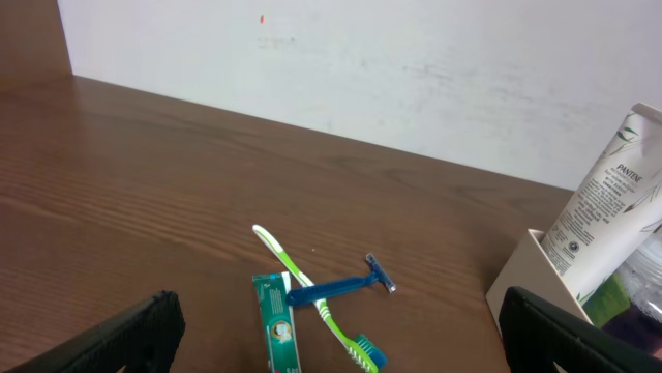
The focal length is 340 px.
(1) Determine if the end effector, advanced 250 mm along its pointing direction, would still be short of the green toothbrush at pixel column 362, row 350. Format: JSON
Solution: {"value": false}
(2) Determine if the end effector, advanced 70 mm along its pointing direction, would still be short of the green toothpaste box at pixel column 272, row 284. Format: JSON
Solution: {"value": true}
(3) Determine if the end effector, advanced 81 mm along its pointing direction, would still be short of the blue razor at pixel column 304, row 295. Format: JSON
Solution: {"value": true}
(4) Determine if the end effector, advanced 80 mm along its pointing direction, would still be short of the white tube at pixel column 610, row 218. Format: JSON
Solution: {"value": true}
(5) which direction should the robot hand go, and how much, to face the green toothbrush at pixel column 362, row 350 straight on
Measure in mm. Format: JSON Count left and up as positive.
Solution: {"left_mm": -23, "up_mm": -154}
